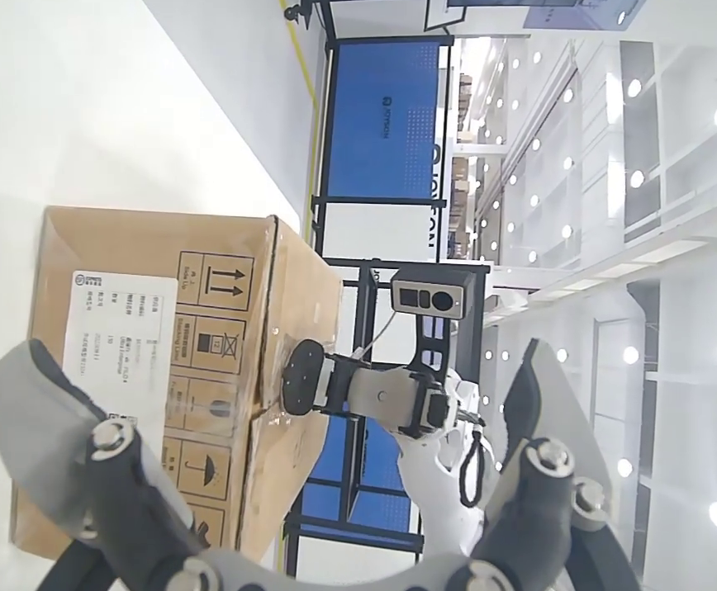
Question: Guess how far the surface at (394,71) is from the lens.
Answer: Close to 350.0 centimeters.

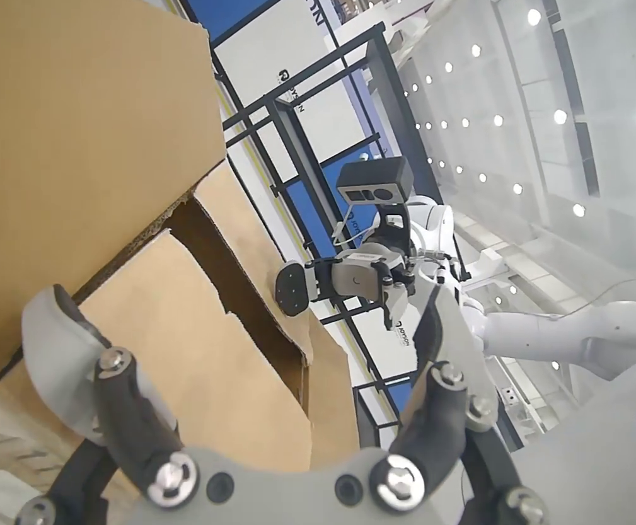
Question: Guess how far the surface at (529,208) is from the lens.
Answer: Close to 553.2 centimeters.

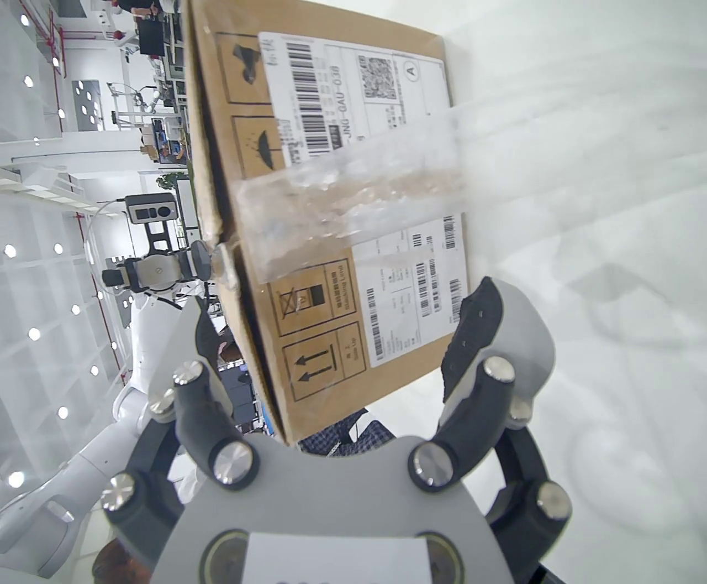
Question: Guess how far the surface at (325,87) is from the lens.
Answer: Close to 13.5 centimeters.

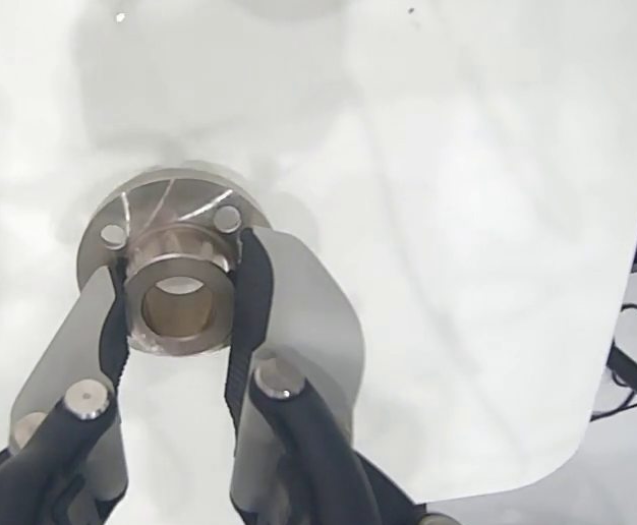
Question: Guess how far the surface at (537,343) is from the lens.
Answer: Close to 19.5 centimeters.

